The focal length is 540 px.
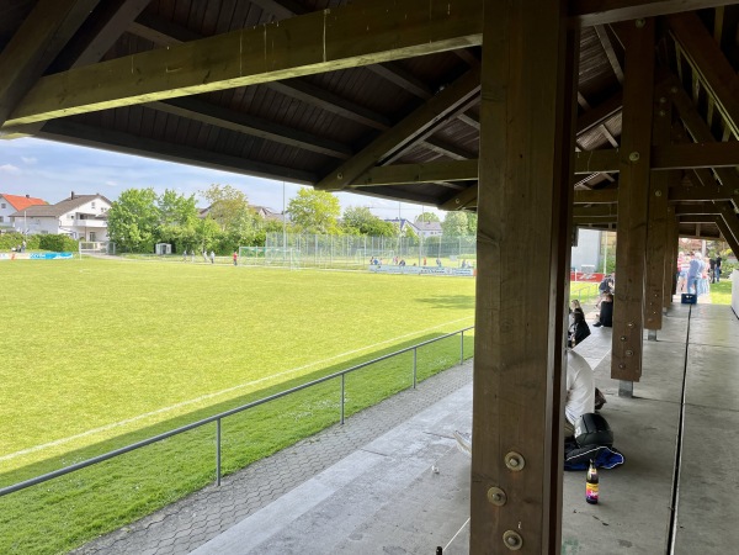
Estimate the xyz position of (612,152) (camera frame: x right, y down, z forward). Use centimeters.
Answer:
(315, -162, 696)

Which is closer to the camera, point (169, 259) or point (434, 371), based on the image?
point (434, 371)

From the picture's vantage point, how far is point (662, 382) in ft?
26.7

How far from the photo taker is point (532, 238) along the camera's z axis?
1.95m

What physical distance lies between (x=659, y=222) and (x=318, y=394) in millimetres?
7420

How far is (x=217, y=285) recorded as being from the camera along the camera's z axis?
3109cm

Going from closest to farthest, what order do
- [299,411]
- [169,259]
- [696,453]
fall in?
[696,453]
[299,411]
[169,259]

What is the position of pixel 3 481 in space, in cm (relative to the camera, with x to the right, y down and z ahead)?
(-434, 241, 636)

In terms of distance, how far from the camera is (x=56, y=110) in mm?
3150

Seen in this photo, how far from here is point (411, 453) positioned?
5.97 metres

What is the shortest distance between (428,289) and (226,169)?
92.1 feet

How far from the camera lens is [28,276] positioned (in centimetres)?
3384

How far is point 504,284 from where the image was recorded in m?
2.01

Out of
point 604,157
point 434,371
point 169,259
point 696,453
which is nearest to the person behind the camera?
point 696,453

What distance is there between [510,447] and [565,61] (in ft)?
4.82

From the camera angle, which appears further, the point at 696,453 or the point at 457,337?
the point at 457,337

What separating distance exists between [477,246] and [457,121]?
4887 millimetres

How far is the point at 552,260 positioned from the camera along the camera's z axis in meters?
1.96

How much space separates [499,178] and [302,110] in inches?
136

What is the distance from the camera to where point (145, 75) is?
9.23 ft

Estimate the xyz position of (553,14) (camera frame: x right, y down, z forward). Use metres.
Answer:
(0.65, -0.92, 1.89)

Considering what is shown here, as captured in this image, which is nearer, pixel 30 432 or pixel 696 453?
pixel 696 453

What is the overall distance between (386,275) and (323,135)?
38520mm
